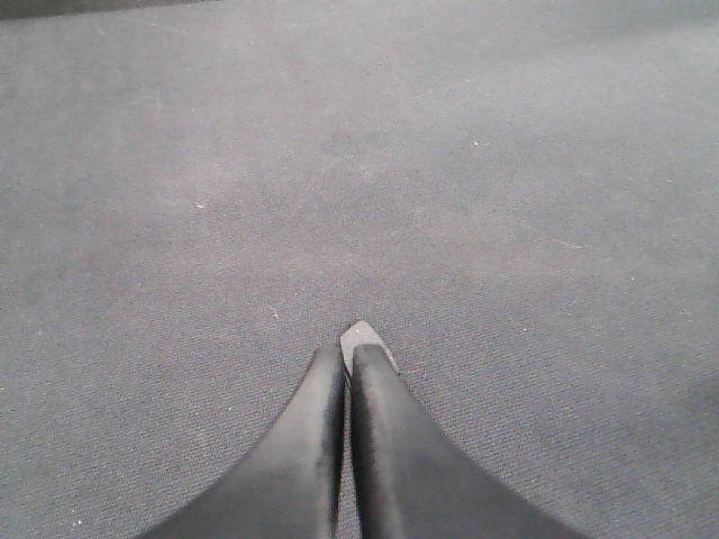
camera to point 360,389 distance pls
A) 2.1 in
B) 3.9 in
B
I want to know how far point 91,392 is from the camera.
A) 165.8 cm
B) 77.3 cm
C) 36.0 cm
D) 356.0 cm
C
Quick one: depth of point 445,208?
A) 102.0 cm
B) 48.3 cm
B
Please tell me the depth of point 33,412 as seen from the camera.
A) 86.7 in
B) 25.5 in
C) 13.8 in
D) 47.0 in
C
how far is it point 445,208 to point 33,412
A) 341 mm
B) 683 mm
A
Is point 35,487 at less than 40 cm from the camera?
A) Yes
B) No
A
